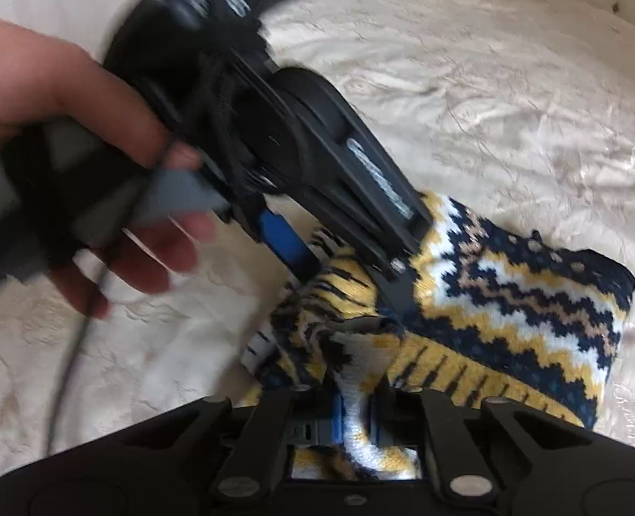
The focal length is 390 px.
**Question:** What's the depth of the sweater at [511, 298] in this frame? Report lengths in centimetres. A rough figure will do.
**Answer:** Looks like 23 centimetres.

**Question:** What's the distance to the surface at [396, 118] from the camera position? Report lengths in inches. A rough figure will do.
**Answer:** About 17 inches from the camera.

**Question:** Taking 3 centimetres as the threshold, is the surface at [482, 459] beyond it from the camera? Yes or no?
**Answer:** yes

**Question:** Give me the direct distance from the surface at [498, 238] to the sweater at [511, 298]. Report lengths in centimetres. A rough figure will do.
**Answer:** I get 6 centimetres.

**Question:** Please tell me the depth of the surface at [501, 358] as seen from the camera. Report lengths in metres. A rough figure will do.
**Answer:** About 0.19 metres from the camera.

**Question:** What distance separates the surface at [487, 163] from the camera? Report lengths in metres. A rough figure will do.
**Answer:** I'd say 0.38 metres.

